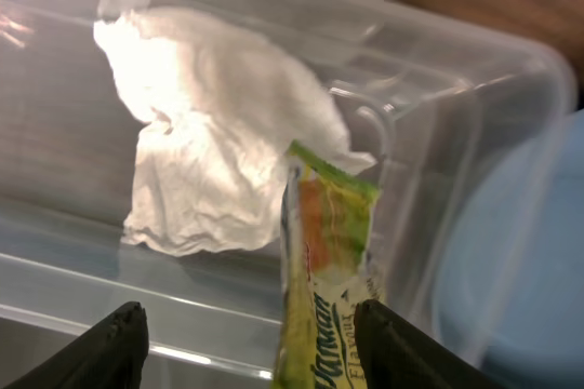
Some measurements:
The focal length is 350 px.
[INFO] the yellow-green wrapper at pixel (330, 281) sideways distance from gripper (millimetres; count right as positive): 33
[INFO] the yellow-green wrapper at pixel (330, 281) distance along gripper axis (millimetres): 37
